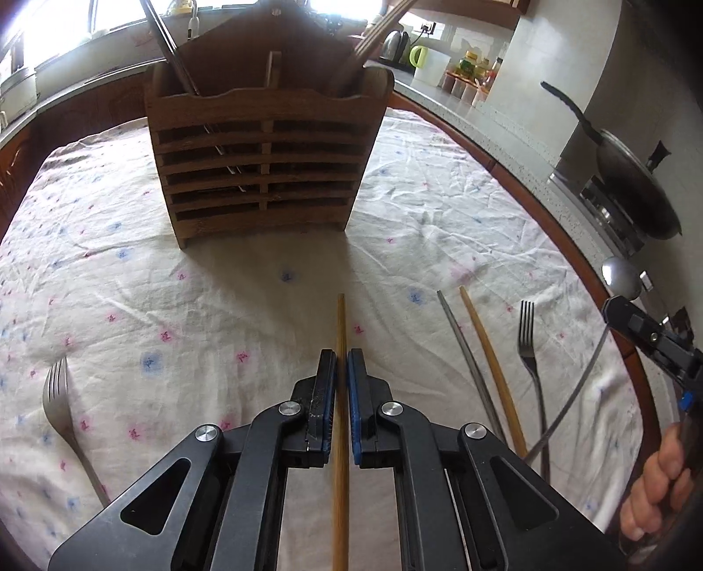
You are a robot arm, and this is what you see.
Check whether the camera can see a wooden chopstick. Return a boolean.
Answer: true
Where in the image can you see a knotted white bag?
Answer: I can't find the knotted white bag in this picture.
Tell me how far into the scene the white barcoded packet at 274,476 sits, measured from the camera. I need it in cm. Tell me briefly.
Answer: I can't find the white barcoded packet in this picture.
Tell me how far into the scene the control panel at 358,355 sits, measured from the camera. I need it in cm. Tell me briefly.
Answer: This image doesn't seem to have a control panel in it.
